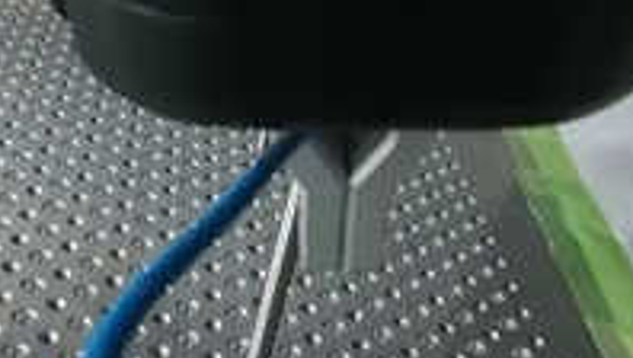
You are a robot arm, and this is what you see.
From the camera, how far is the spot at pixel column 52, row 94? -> Estimated at 517mm.
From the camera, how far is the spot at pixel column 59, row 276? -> Estimated at 380mm.
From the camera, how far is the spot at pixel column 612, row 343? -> Estimated at 431mm.
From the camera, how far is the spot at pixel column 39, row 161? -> Estimated at 450mm.
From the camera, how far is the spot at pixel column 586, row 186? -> Estimated at 575mm.
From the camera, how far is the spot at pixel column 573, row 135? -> Estimated at 649mm.
